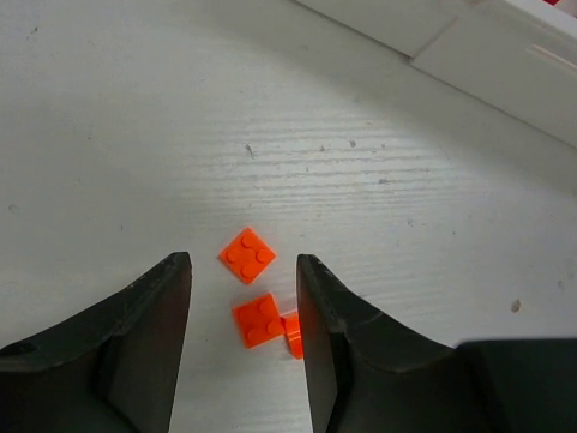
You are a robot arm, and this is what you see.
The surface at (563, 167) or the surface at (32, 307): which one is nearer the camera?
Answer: The surface at (32, 307)
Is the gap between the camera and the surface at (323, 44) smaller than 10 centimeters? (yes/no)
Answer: No
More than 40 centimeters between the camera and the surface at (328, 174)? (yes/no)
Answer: No
